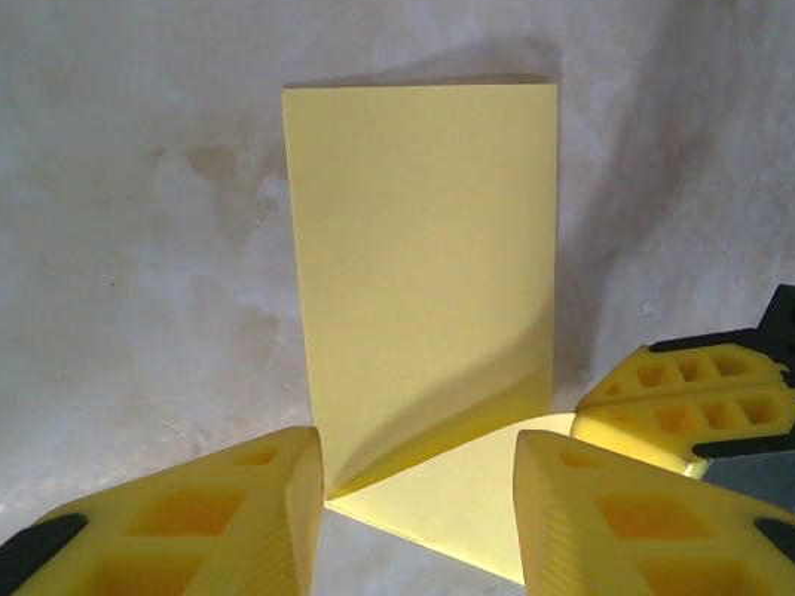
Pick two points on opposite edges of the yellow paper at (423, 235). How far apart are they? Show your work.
Actual size ≈ 10.6 cm
Edges: (420, 86), (428, 456)
Size in pixels = √((428 - 420)² + (456 - 86)²) = 370 px
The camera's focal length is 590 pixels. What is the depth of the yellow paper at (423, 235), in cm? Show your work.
Depth = focal length · actual size / size in pixels = 590 · 10.6 / 370 = 16.9 cm
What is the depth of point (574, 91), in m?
0.20
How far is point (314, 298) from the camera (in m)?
0.14
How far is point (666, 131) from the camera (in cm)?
24.9
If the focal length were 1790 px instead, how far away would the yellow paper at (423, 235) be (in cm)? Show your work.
Depth = focal length · actual size / size in pixels = 1790 · 10.6 / 370 = 51.3 cm
